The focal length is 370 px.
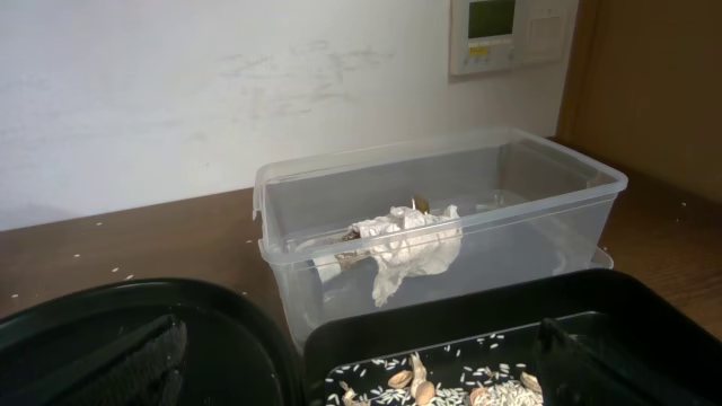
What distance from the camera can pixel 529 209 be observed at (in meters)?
0.292

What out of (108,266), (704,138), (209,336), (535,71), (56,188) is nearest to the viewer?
(209,336)

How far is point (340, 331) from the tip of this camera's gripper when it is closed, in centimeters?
19.7

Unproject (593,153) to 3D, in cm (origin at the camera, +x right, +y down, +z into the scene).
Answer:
(44.0, -8.9, 67.7)

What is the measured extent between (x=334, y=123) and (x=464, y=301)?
0.402 meters

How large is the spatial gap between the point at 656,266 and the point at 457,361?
0.262m

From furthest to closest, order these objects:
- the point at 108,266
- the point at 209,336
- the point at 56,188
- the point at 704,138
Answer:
the point at 56,188 → the point at 704,138 → the point at 108,266 → the point at 209,336

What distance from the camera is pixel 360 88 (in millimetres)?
601

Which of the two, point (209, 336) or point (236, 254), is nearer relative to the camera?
point (209, 336)

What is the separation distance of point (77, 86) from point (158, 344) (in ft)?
1.877

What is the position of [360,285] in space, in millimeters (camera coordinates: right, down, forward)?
(2, 69, 299)

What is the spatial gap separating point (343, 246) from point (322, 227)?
0.667 ft

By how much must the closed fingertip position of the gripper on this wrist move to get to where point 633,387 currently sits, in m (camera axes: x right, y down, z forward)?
(0.047, -0.003, -0.033)

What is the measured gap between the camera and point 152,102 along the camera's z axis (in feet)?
1.744

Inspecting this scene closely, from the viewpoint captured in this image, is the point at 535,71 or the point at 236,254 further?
the point at 535,71

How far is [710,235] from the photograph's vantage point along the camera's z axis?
0.428m

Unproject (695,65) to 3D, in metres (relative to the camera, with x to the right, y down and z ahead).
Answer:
(0.471, -0.190, 0.507)

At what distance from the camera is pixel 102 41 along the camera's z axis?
485 mm

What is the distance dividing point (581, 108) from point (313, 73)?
1.697 feet

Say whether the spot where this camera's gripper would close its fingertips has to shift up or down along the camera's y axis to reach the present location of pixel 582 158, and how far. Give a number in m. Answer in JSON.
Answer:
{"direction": "up", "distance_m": 0.079}

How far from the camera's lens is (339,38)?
559 mm

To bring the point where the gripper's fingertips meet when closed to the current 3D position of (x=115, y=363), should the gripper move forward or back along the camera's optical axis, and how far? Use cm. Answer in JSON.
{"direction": "back", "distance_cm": 2.6}

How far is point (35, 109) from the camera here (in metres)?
0.500

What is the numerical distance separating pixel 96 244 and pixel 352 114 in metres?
0.423

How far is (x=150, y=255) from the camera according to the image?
0.463m

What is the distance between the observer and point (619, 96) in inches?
24.34

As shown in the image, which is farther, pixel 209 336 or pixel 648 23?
pixel 648 23
